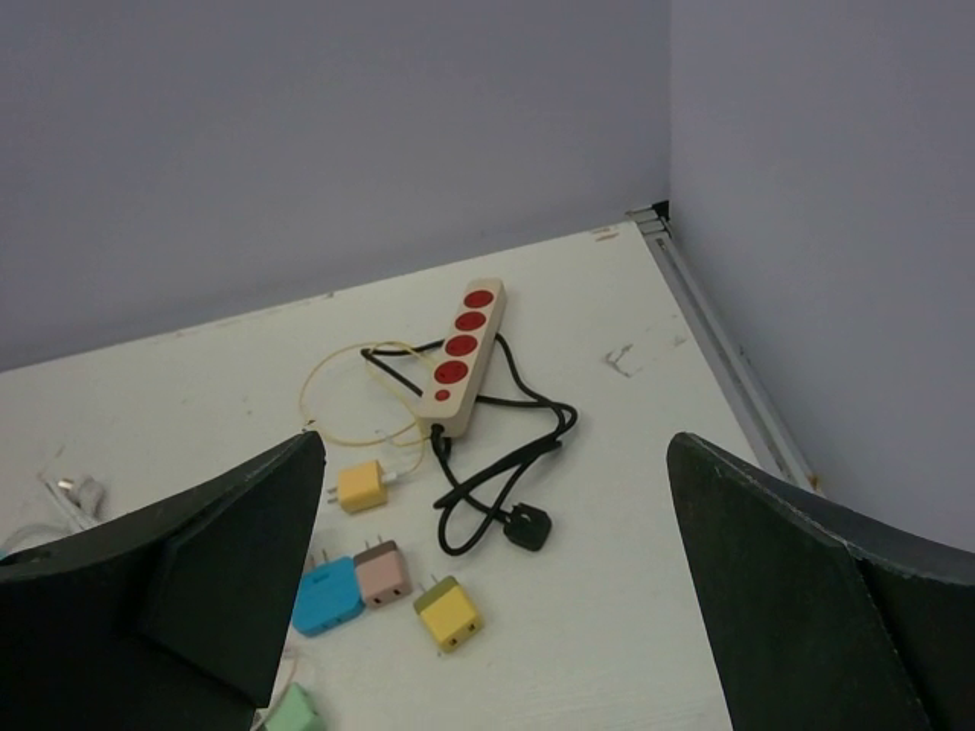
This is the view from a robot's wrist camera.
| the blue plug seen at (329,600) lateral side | Left. |
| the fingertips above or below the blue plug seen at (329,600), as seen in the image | Above. |
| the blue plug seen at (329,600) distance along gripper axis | 10 cm. |
